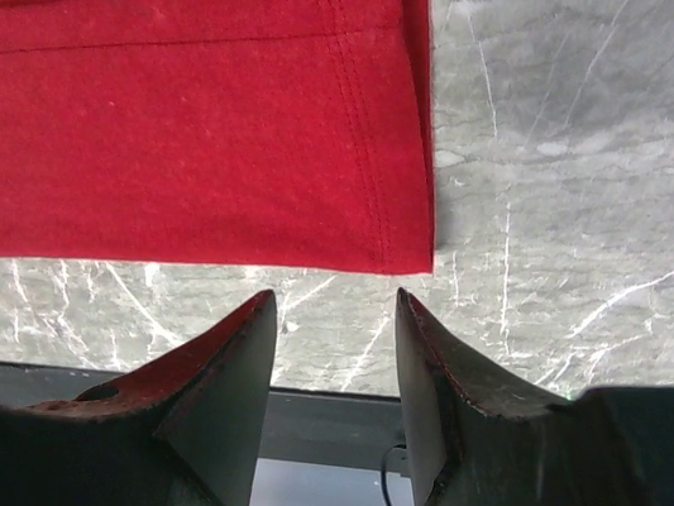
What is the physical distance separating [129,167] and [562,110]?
0.559ft

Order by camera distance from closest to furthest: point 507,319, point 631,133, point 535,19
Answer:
point 535,19
point 631,133
point 507,319

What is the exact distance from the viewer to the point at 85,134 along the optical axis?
201 mm

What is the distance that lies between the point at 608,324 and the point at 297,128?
17.7 centimetres

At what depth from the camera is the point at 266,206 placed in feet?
0.702

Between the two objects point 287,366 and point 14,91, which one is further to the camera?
point 287,366

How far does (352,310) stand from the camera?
0.869 feet

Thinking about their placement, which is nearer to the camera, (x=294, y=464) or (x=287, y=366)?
(x=287, y=366)

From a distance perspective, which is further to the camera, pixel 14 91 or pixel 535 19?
pixel 14 91

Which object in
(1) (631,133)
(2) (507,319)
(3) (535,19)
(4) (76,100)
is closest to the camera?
(3) (535,19)

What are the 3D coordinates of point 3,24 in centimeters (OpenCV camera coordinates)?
(-11.5, -7.9, 17.1)

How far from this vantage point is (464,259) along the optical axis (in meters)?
0.224

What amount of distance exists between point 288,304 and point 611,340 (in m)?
0.168

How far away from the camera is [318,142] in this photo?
18.5 cm

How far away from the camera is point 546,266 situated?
218 millimetres

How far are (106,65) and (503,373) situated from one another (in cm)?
16.8

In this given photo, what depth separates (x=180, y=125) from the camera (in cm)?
19.0

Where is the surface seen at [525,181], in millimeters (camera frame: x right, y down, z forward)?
(72, -27, 187)

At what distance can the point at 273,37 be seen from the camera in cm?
15.9

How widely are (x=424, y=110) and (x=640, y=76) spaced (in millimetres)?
68

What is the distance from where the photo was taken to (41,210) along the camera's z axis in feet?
0.793

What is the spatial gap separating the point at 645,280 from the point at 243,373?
18.9 cm

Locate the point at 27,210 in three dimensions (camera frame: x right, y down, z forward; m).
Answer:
(-0.150, -0.021, 0.243)
